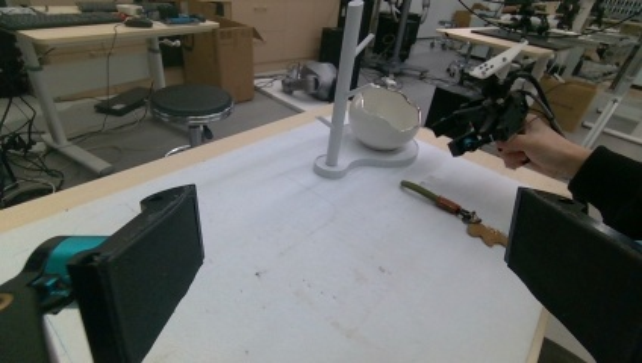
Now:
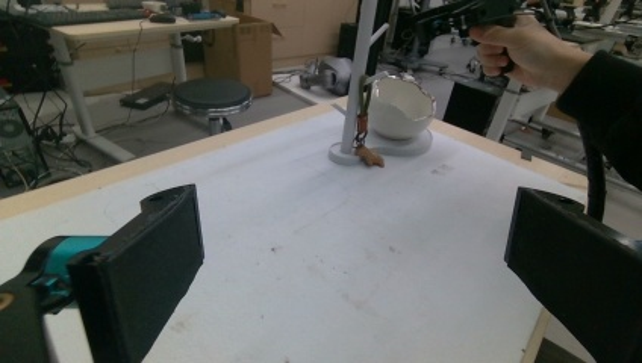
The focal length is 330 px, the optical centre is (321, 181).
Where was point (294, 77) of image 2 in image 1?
[276, 82]
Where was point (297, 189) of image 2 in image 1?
[282, 206]
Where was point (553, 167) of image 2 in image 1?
[537, 176]
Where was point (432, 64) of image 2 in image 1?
[413, 68]
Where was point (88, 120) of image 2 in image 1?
[60, 127]
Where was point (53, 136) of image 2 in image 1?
[21, 145]
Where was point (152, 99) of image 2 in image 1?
[129, 104]
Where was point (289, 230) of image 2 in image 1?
[274, 252]
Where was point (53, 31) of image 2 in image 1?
[20, 35]
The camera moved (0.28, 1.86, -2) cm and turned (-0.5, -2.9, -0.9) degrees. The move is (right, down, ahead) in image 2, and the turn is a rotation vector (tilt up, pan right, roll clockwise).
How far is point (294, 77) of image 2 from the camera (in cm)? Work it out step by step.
Same point in image 1: (276, 82)
Lens distortion: small
Without the rotation = (276, 82) rotated by (0.5, 2.9, 0.9) degrees = (294, 79)
Parallax in y = 79 - 77 = 2 px, too small to triangulate
Estimated depth ≈ 301.2 cm
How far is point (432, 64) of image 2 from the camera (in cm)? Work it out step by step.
Same point in image 1: (413, 68)
Lens distortion: small
Without the rotation = (413, 68) rotated by (0.5, 2.9, 0.9) degrees = (433, 65)
Parallax in x = 433 - 432 = 1 px, too small to triangulate
Estimated depth ≈ 367.6 cm
